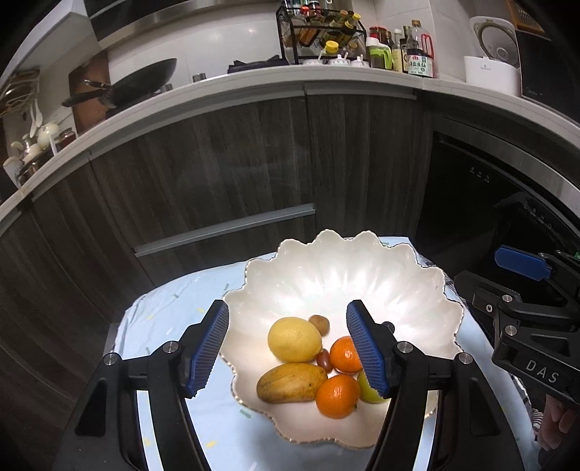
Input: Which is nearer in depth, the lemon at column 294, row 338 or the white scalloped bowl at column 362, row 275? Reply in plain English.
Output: Between the lemon at column 294, row 338 and the white scalloped bowl at column 362, row 275, the one more in the foreground is the lemon.
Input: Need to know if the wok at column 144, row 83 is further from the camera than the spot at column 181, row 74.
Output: nope
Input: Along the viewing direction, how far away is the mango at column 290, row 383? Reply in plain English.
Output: The mango at column 290, row 383 appears at a camera distance of 18.9 centimetres.
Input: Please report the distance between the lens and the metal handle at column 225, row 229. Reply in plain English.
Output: Looking through the camera, the metal handle at column 225, row 229 is about 61.9 centimetres away.
